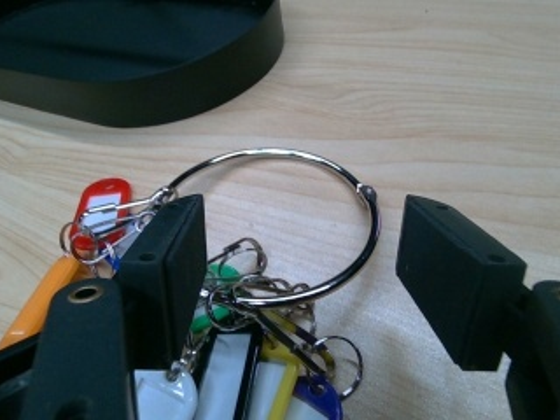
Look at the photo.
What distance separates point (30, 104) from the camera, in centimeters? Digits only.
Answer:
23.2
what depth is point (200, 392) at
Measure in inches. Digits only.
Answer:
4.4
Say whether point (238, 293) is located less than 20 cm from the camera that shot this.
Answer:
yep
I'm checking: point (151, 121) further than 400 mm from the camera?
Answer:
nope
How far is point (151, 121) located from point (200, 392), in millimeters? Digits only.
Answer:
145
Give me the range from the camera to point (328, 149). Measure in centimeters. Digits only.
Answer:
17.7
